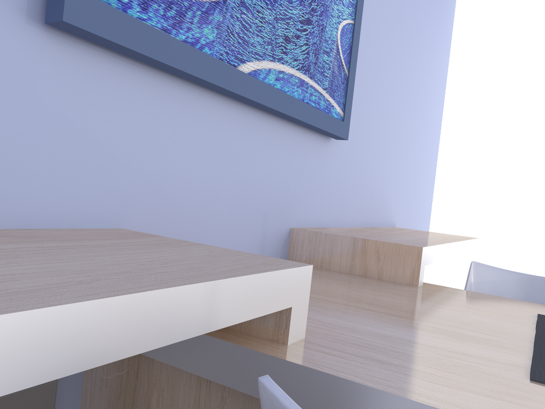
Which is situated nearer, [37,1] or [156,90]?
[37,1]

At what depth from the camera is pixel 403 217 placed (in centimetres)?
290

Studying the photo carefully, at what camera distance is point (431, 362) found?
0.73 metres

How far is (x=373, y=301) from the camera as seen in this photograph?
45.2 inches

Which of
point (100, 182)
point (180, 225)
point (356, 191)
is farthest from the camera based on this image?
point (356, 191)

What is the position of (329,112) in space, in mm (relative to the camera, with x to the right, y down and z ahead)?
(204, -330, 1685)

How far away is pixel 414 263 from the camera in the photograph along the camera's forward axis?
145 centimetres

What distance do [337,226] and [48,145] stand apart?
1.37 metres

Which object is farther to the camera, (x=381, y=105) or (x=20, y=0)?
(x=381, y=105)

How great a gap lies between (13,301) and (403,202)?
8.79 ft

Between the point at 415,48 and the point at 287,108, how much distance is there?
166 centimetres

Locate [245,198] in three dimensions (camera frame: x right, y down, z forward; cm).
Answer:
(-8, -2, 141)

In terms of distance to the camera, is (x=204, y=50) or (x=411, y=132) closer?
(x=204, y=50)

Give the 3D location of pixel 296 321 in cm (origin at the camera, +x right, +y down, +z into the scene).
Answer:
(4, 19, 75)

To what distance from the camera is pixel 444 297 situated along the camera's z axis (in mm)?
1301

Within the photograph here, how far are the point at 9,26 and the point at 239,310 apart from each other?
60 centimetres

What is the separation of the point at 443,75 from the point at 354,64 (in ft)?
6.16

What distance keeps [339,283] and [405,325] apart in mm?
419

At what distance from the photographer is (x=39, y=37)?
2.68 feet

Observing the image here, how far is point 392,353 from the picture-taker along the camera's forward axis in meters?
0.75

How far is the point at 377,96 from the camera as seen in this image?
229cm

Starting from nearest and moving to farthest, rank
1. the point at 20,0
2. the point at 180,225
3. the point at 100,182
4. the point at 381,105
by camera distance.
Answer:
the point at 20,0, the point at 100,182, the point at 180,225, the point at 381,105

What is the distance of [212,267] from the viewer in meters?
0.64
